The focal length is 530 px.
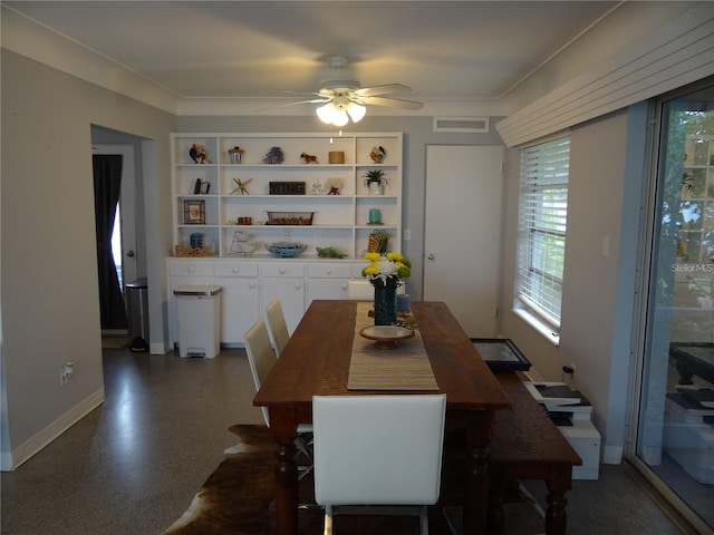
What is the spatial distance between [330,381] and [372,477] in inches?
17.5

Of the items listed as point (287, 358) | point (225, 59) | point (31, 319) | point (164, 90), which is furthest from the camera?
point (164, 90)

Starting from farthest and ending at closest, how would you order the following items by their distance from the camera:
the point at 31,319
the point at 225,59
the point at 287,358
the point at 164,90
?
the point at 164,90, the point at 225,59, the point at 31,319, the point at 287,358

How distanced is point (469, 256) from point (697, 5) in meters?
3.36

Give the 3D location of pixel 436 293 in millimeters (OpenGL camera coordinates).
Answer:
(820, -270, -5406)

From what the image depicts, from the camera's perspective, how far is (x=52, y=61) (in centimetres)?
326

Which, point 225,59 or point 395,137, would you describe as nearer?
point 225,59

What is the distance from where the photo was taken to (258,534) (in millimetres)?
2396

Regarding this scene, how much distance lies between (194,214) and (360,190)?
173 cm

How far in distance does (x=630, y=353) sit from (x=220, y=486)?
92.2 inches

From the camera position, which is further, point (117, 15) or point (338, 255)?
point (338, 255)

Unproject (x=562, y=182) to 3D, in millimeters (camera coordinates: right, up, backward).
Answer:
(1521, 631, -3887)

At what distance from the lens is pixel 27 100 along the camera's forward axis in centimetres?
304

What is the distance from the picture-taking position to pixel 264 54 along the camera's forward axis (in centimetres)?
351

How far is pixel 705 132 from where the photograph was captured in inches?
93.3

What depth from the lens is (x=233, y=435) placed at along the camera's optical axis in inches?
134

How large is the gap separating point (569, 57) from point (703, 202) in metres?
1.50

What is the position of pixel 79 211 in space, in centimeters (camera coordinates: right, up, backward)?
(-190, 39, -360)

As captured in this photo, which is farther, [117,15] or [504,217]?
[504,217]

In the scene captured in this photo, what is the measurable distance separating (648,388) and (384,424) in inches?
71.9

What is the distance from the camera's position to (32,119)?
3.10 meters

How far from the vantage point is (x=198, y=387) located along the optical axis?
168 inches

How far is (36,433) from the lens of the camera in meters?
3.16
